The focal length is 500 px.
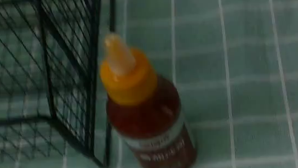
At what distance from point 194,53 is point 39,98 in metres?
0.154

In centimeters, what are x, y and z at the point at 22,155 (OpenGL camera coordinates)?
(-11.4, -6.4, -44.5)

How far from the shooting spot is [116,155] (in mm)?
425

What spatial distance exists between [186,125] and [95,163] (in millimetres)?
87

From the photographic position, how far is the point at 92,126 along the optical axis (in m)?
0.417

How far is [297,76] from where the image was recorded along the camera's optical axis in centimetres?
42.9

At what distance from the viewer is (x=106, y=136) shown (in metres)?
0.437

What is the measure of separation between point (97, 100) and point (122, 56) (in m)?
0.179

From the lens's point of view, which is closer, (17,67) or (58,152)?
(58,152)

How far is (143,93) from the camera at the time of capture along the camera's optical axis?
0.988ft

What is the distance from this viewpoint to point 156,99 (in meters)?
0.314

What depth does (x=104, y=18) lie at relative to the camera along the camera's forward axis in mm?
512

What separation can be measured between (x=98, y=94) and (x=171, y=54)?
7.9 cm

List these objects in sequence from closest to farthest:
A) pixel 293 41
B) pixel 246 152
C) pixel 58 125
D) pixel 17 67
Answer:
1. pixel 58 125
2. pixel 246 152
3. pixel 293 41
4. pixel 17 67

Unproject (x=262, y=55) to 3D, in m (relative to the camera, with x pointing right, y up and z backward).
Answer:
(0.101, 0.025, -0.447)

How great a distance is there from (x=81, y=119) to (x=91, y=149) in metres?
0.035

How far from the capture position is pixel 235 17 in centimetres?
47.1

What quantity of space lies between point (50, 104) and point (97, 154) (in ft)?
0.416

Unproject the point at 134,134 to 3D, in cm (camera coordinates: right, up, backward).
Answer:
(-0.9, -3.3, -32.5)

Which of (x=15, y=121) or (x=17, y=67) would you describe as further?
(x=17, y=67)

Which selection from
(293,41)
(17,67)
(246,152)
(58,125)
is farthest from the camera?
(17,67)

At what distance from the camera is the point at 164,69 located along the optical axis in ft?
1.520

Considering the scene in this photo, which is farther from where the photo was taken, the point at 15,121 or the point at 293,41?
the point at 293,41
